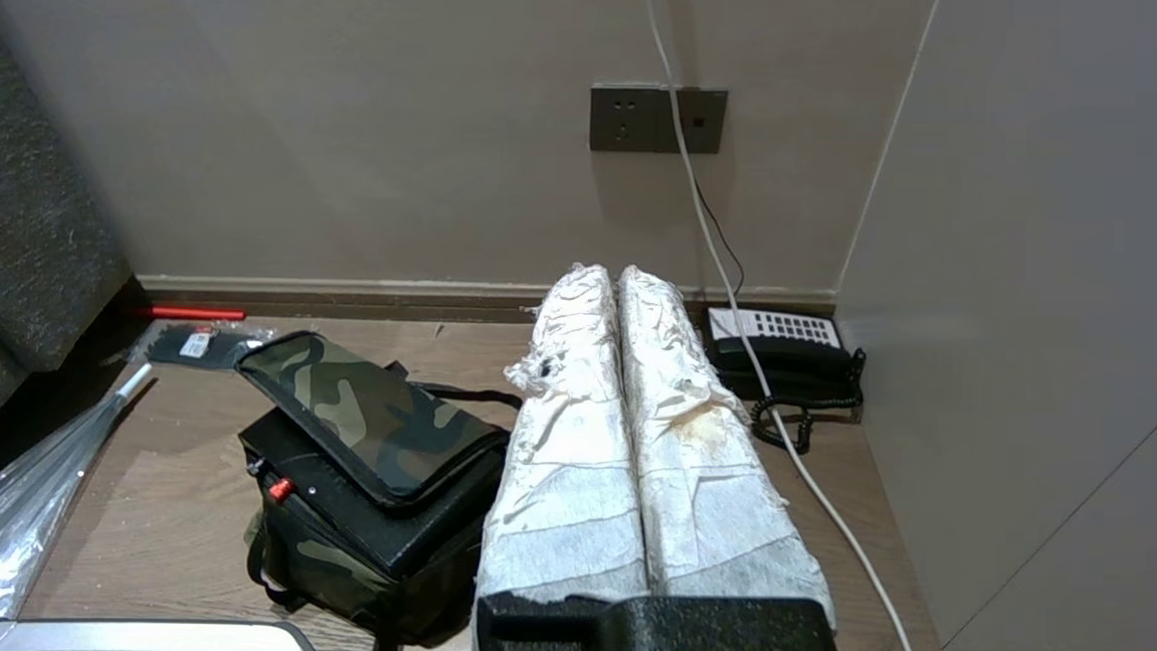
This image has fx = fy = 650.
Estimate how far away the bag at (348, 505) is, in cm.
73.5
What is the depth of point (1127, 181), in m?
0.477
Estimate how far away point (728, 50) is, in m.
0.790
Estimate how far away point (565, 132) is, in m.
0.874
